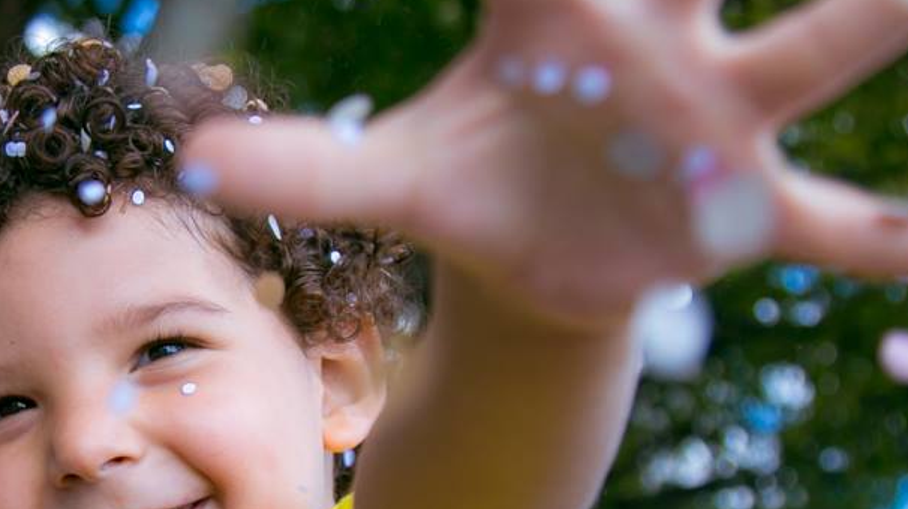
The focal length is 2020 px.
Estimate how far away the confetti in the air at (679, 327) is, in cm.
111.4
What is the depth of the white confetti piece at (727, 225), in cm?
91.8
